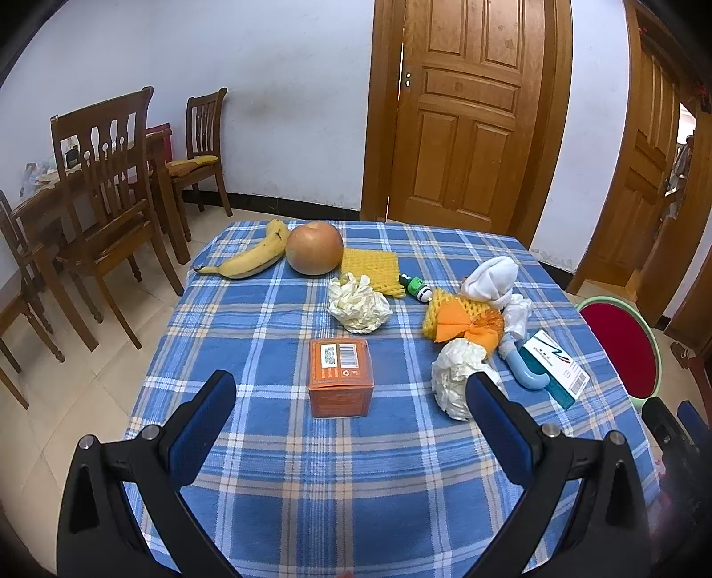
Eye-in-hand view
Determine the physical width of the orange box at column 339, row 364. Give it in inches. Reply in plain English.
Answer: Side to side, the width of the orange box at column 339, row 364 is about 1.7 inches.
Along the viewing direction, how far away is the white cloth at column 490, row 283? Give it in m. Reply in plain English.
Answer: The depth of the white cloth at column 490, row 283 is 0.256 meters.
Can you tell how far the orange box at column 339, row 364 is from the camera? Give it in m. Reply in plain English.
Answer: The z-distance from the camera to the orange box at column 339, row 364 is 0.186 meters.
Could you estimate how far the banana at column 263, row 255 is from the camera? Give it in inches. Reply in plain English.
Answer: The estimated depth of the banana at column 263, row 255 from the camera is 12.9 inches.
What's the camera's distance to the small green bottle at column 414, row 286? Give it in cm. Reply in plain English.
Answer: The camera sees the small green bottle at column 414, row 286 at a depth of 31.5 centimeters.
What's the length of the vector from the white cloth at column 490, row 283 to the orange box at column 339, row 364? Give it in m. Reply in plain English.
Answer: A string stretched from the white cloth at column 490, row 283 to the orange box at column 339, row 364 would measure 0.176 meters.
